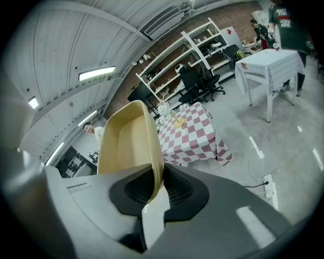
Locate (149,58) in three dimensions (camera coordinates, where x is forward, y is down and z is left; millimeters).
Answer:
(1921, -2198, 399)

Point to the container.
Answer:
[129,142]

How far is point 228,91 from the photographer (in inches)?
56.89

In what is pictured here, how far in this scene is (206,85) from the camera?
1568mm

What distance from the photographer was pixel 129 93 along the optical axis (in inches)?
135.97

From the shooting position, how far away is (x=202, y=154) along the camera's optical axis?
1.820 ft

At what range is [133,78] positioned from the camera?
2929 mm

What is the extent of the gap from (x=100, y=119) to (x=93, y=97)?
279.9 cm

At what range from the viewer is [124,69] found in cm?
268.2

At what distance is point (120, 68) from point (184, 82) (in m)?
2.713

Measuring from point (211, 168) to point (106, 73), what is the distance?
316.0cm

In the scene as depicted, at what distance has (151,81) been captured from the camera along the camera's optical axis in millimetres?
2375

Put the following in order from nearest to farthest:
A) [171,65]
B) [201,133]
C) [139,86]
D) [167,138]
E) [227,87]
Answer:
[201,133] < [167,138] < [227,87] < [171,65] < [139,86]

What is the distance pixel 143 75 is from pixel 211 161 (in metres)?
3.236

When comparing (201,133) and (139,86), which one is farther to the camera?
(139,86)

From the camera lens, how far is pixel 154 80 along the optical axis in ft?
8.757

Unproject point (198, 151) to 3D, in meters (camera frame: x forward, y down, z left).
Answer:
(0.542, 0.185, -0.277)

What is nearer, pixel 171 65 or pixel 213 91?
pixel 213 91
